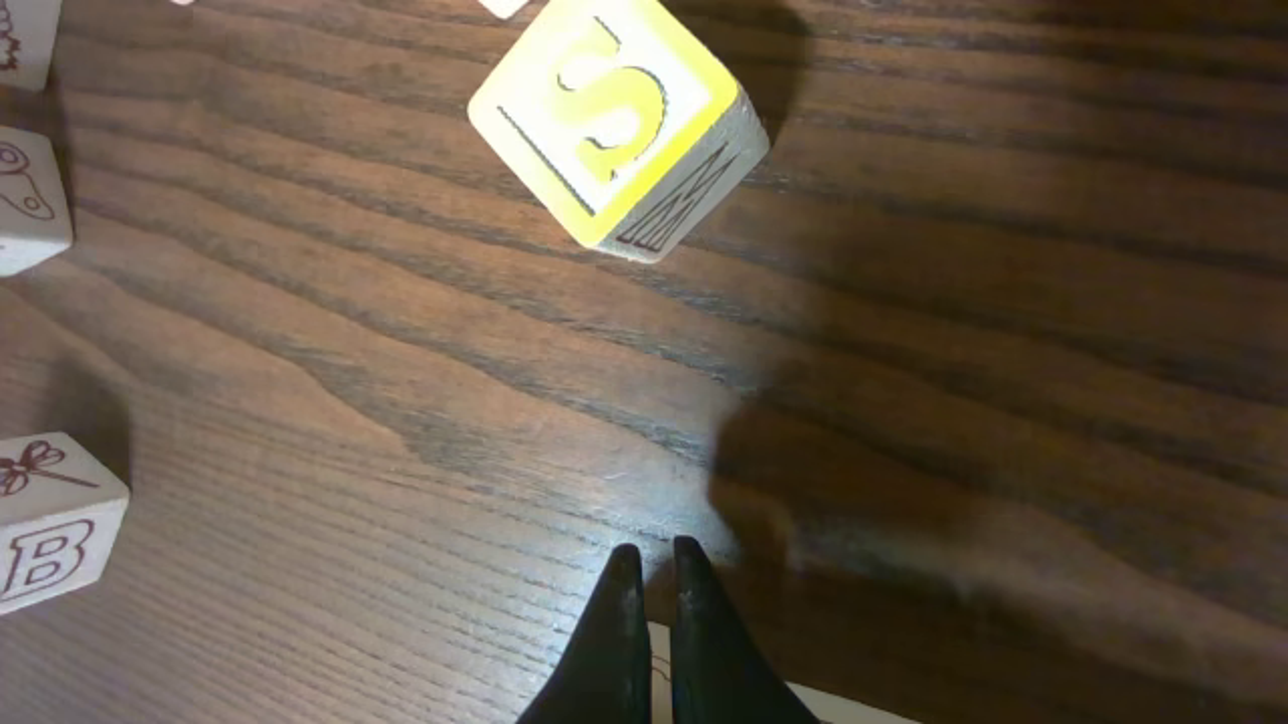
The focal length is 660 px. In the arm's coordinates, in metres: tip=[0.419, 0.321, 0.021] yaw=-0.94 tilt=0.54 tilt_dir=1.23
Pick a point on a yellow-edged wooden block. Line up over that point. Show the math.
Yellow-edged wooden block: at (610, 107)
Going straight down, the gripper lands at: (684, 550)
Error right in the image ≈ -0.001 m
Error up in the image ≈ 0.069 m
Image right, in the arm's axes = (cos(yaw), sin(yaw)) = (cos(-0.94), sin(-0.94)) = (0.590, -0.808)
Image up, in the arm's axes = (-sin(yaw), cos(yaw)) = (0.808, 0.590)
Move = error right * image right + error up * image up = -0.001 * (0.590, -0.808) + 0.069 * (0.808, 0.590) = (0.055, 0.042) m
Goal = tip + move = (0.419, 0.321) + (0.055, 0.042) = (0.474, 0.363) m
Length of the move = sqrt(0.055^2 + 0.042^2) = 0.069 m
Already lined up (within 0.02 m)? 0.069 >= 0.02, so no
